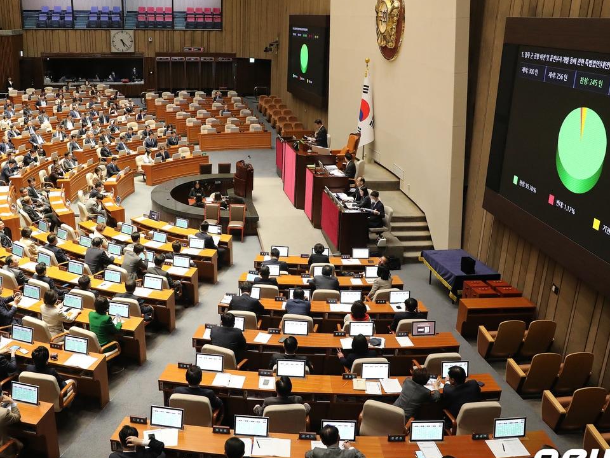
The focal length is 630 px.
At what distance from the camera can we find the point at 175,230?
12806 millimetres

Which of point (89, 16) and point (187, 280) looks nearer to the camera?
point (187, 280)

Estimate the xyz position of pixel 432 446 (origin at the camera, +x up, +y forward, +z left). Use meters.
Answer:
(-2.04, 6.01, -1.20)

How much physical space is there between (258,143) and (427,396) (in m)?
17.8

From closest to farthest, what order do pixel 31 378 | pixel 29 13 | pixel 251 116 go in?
pixel 31 378, pixel 251 116, pixel 29 13

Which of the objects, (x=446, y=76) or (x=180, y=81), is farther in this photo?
(x=180, y=81)

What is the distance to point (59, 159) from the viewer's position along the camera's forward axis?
1728cm

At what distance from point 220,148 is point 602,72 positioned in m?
16.7

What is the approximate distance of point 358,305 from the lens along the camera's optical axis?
8.24 m

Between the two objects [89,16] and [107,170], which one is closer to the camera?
[107,170]

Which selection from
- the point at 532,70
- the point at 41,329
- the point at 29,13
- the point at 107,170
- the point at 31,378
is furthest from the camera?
the point at 29,13

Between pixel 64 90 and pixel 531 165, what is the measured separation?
26370 millimetres

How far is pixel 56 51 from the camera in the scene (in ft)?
104

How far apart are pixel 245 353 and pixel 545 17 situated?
6.40 metres

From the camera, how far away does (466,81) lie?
11.7 meters

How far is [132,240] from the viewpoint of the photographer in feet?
36.9

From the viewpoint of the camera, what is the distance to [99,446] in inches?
267

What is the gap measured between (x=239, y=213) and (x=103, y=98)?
16.8m

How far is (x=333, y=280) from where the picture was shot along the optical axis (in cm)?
986

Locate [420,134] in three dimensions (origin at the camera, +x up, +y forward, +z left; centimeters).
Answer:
(203, 1360, -247)

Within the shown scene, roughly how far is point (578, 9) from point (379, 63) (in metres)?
7.92

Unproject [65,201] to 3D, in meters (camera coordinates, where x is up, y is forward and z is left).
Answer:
(0.66, 14.94, 5.82)

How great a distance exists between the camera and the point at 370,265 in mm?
11285
